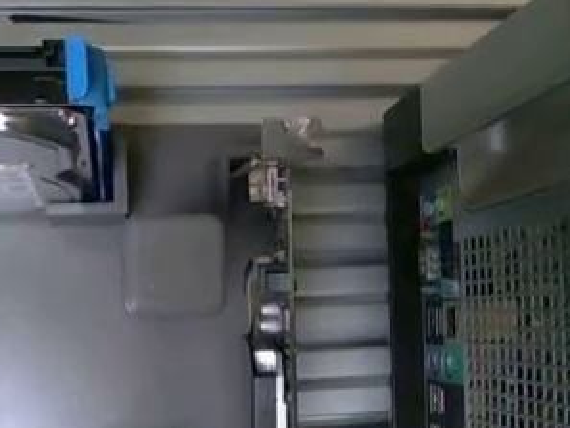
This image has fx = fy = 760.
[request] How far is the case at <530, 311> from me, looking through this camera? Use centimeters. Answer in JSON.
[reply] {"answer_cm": 27.2}
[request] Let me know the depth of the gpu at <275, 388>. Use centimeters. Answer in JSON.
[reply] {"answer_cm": 26.8}
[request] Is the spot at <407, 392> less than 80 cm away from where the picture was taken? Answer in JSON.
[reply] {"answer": true}
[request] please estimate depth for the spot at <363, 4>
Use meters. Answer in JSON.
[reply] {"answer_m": 0.393}
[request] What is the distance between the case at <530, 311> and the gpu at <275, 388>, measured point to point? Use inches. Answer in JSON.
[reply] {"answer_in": 3.6}
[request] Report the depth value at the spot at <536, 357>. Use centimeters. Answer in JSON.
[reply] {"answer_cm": 26.9}
